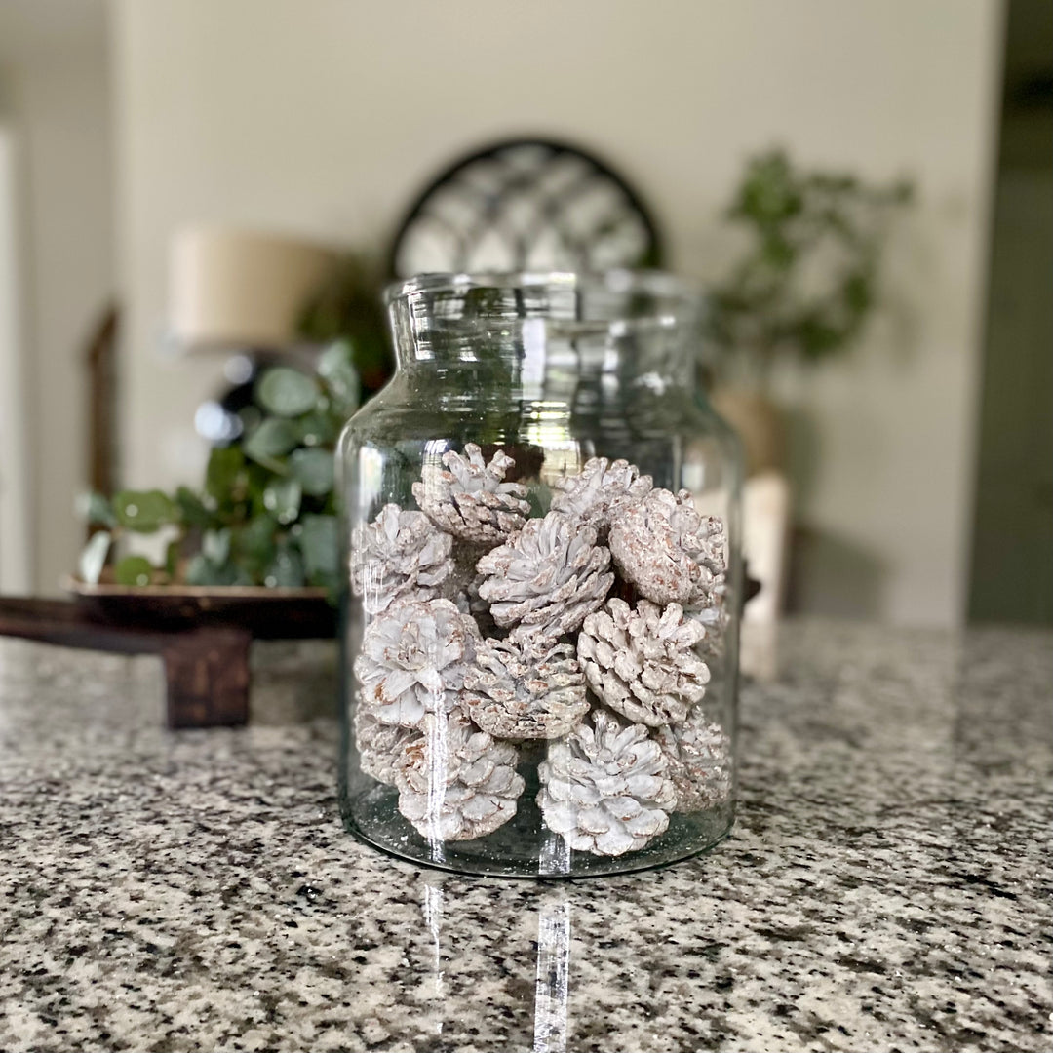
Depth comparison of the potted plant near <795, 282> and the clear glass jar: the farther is the potted plant.
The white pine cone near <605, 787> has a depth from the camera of 61 cm.
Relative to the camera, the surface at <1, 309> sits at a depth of 408 cm.
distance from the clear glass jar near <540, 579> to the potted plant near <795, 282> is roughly 240 cm
